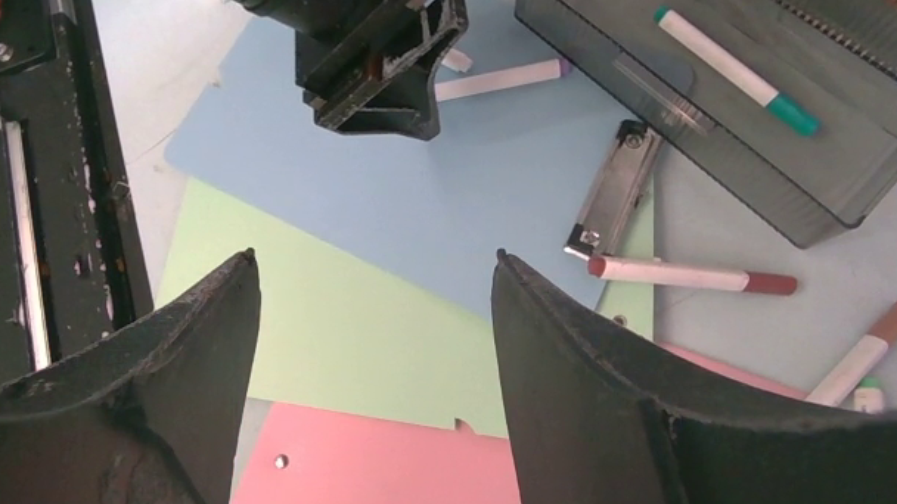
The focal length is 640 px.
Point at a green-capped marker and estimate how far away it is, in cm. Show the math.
Position in the image: (736, 71)
Opposite edges: (657, 12), (815, 132)
Apparent span = sqrt((815 - 657)^2 + (132 - 12)^2) = 198 px
Actual span ≈ 12.2 cm
Depth = focal length * actual span / apparent span = 640 * 12.2 / 198 = 39.4 cm
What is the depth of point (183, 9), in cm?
50.0
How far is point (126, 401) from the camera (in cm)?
7.1
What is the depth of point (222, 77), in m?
0.47
